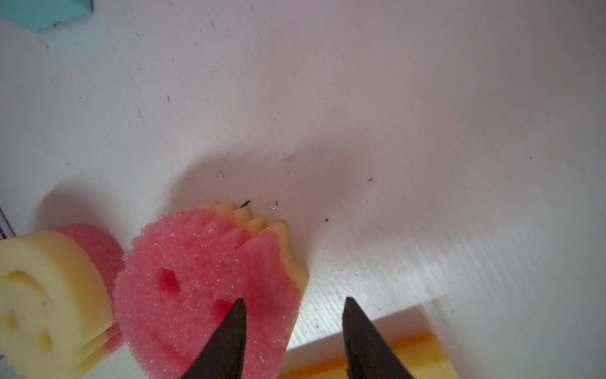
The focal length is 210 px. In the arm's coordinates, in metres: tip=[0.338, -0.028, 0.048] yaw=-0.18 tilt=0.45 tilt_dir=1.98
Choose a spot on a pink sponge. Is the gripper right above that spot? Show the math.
Pink sponge: pixel (205, 258)
Spot straight below the gripper: (303, 273)
Offset right in the image ≈ -0.041 m
Offset up in the image ≈ 0.018 m
Image right, in the arm's axes = (cos(yaw), sin(yaw)) = (cos(-0.18), sin(-0.18)) = (0.984, -0.179)
Image up, in the arm's axes = (-sin(yaw), cos(yaw)) = (0.179, 0.984)
Move = offset right × image right + offset up × image up = -0.041 × (0.984, -0.179) + 0.018 × (0.179, 0.984) = (-0.037, 0.025) m
Target = tip + move = (0.338, -0.028) + (-0.037, 0.025) = (0.301, -0.003) m
Length of the move = √((-0.037)² + 0.025²) = 0.045 m
Lined up (within 0.02 m)? 0.045 ≥ 0.02, so no
